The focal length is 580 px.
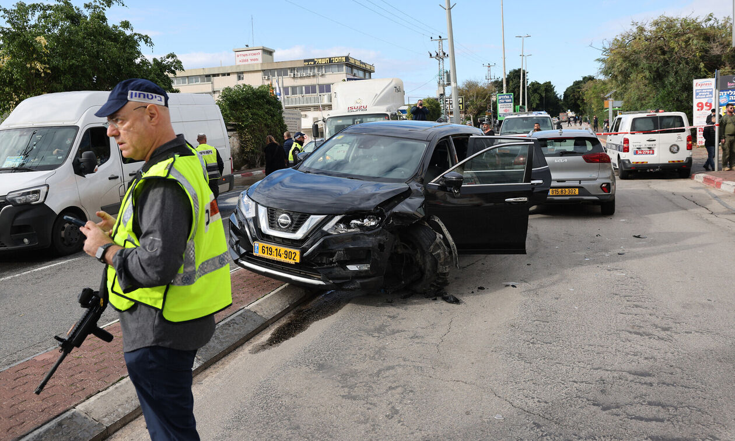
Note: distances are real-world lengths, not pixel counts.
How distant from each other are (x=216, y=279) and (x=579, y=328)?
3719 millimetres

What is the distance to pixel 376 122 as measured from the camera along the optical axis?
7.95 m

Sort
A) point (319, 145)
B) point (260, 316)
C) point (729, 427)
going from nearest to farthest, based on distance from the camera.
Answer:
point (729, 427) < point (260, 316) < point (319, 145)

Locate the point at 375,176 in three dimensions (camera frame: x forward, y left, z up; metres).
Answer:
(6.52, -0.10, 0.49)

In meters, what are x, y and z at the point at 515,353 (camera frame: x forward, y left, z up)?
(4.51, -1.16, -1.04)

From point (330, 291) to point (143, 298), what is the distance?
4396 mm

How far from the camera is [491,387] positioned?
12.9 feet

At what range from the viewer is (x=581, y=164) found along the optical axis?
1073cm

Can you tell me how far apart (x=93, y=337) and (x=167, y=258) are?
3.32 m

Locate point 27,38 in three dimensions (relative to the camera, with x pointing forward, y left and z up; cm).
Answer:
(1667, 981, 524)

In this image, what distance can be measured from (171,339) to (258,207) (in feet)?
12.3

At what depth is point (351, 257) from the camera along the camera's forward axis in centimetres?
541

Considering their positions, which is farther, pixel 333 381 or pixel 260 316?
pixel 260 316

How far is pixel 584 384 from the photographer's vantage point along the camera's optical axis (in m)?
3.92

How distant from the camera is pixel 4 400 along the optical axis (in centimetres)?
371

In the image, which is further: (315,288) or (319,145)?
(319,145)

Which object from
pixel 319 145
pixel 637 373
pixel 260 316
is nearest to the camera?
pixel 637 373

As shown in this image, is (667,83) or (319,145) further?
(667,83)

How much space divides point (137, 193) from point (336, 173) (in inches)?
184

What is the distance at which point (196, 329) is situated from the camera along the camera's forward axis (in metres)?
2.24

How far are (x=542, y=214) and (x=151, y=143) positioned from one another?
10.3 m

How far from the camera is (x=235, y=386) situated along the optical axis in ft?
13.5

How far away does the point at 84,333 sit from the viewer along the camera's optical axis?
7.91ft
